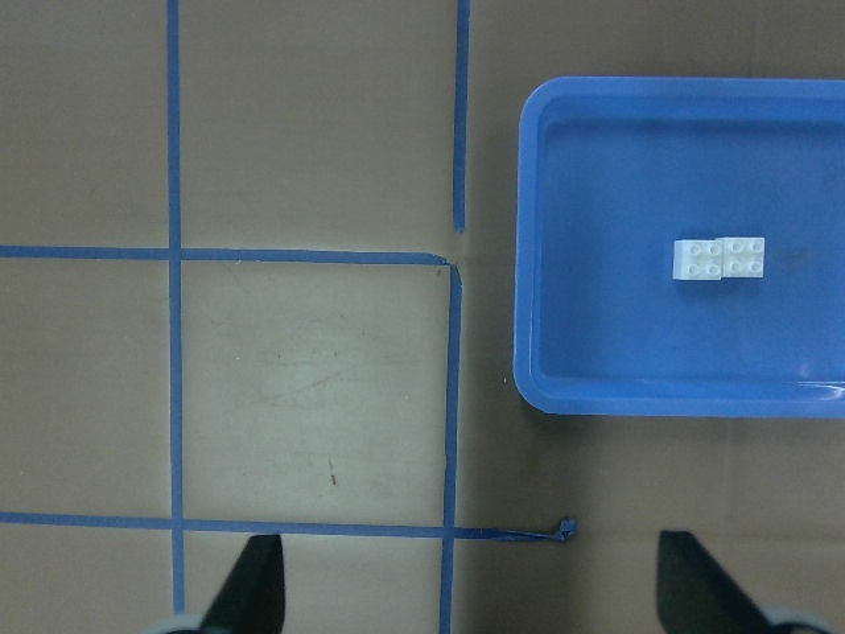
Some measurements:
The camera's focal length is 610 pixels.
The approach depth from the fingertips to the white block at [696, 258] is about thirty-four centimetres.
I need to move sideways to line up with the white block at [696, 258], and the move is twenty centimetres right.
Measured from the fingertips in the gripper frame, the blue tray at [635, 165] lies sixteen centimetres right, fourteen centimetres up and thirty-seven centimetres forward.
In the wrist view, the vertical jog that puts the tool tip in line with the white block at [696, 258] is seven centimetres up.
